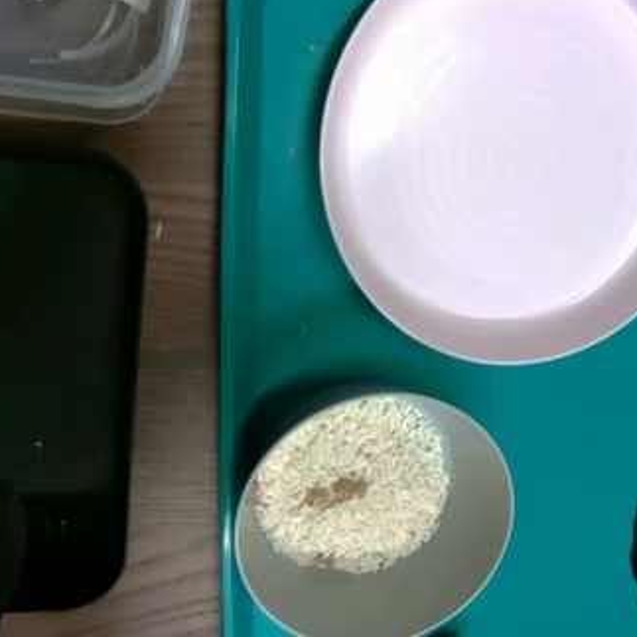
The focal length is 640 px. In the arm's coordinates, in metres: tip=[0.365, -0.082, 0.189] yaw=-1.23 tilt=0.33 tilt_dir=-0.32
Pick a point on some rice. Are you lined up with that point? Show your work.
Rice: at (353, 476)
Going straight down, the gripper lands at: (240, 279)
Offset right in the picture: about 0.049 m
Offset up in the picture: about -0.092 m
Picture right, in the arm's axes = (cos(yaw), sin(yaw)) = (cos(-1.23), sin(-1.23)) = (0.334, -0.942)
Picture up, in the arm's axes = (-sin(yaw), cos(yaw)) = (0.942, 0.334)
Move = offset right * picture right + offset up * picture up = 0.049 * (0.334, -0.942) + (-0.092) * (0.942, 0.334) = (-0.070, -0.077) m
New position = tip + move = (0.365, -0.082) + (-0.070, -0.077) = (0.295, -0.159) m
Distance to move = sqrt((-0.070)^2 + (-0.077)^2) = 0.104 m
Lined up (within 0.02 m)? 0.104 >= 0.02, so no
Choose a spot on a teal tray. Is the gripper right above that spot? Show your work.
Teal tray: at (594, 419)
Going straight down, the gripper lands at: (240, 279)
Offset right in the picture: about 0.182 m
Offset up in the picture: about -0.082 m
Picture right, in the arm's axes = (cos(yaw), sin(yaw)) = (cos(-1.23), sin(-1.23)) = (0.334, -0.942)
Picture up, in the arm's axes = (-sin(yaw), cos(yaw)) = (0.942, 0.334)
Move = offset right * picture right + offset up * picture up = 0.182 * (0.334, -0.942) + (-0.082) * (0.942, 0.334) = (-0.016, -0.199) m
New position = tip + move = (0.365, -0.082) + (-0.016, -0.199) = (0.349, -0.281) m
Distance to move = sqrt((-0.016)^2 + (-0.199)^2) = 0.200 m
Lined up (within 0.02 m)? 0.200 >= 0.02, so no
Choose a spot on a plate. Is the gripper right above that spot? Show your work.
Plate: at (523, 123)
Going straight down, the gripper lands at: (240, 279)
Offset right in the picture: about 0.127 m
Offset up in the picture: about 0.067 m
Picture right, in the arm's axes = (cos(yaw), sin(yaw)) = (cos(-1.23), sin(-1.23)) = (0.334, -0.942)
Picture up, in the arm's axes = (-sin(yaw), cos(yaw)) = (0.942, 0.334)
Move = offset right * picture right + offset up * picture up = 0.127 * (0.334, -0.942) + 0.067 * (0.942, 0.334) = (0.106, -0.097) m
New position = tip + move = (0.365, -0.082) + (0.106, -0.097) = (0.471, -0.179) m
Distance to move = sqrt(0.106^2 + (-0.097)^2) = 0.144 m
Lined up (within 0.02 m)? 0.144 >= 0.02, so no
